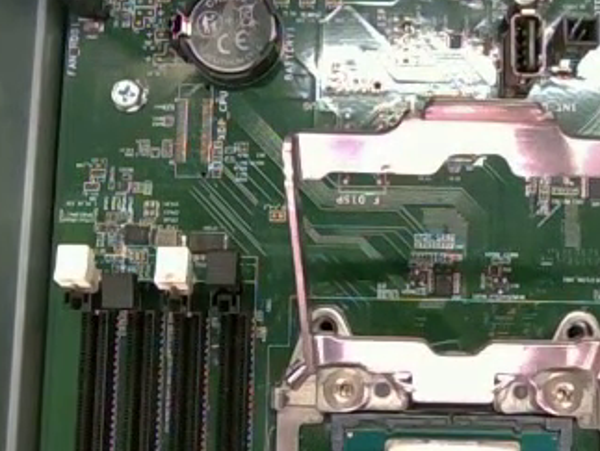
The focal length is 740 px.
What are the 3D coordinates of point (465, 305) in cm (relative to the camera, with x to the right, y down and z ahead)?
(3.6, 1.8, 15.9)

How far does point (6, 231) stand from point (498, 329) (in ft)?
0.349

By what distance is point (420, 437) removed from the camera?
0.151 metres

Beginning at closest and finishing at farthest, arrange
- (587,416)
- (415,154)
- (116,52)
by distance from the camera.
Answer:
(415,154) → (587,416) → (116,52)

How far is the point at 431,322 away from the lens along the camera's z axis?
159 millimetres

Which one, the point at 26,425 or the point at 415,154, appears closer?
the point at 415,154

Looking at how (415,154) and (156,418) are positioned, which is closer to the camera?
(415,154)

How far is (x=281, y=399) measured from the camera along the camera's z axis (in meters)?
0.160

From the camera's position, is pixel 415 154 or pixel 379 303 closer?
pixel 415 154

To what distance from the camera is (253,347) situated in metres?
0.163

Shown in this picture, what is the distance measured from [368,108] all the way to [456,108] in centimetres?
6.0

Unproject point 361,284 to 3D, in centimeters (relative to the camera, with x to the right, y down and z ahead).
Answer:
(1.4, 1.3, 16.2)

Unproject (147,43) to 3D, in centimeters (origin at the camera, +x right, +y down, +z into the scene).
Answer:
(-3.5, -4.2, 17.5)

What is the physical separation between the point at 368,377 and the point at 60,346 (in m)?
0.068

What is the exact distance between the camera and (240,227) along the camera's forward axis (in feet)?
0.549

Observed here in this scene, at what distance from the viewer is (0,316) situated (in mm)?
160

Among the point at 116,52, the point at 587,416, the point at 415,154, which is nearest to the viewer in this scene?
the point at 415,154

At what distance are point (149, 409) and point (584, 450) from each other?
9.4 centimetres

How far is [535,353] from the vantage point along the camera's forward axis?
0.496 ft

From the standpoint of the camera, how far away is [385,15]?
0.168m

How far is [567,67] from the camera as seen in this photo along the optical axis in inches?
6.33

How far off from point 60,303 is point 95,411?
0.025 metres

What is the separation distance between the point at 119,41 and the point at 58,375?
0.252 ft
